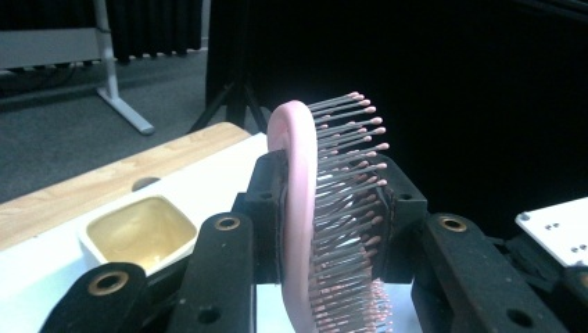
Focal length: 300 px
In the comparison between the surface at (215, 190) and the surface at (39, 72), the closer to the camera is the surface at (215, 190).
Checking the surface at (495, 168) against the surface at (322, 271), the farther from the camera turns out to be the surface at (495, 168).
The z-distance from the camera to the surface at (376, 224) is 8.4 cm.
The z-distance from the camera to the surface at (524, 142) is 90.5 cm.
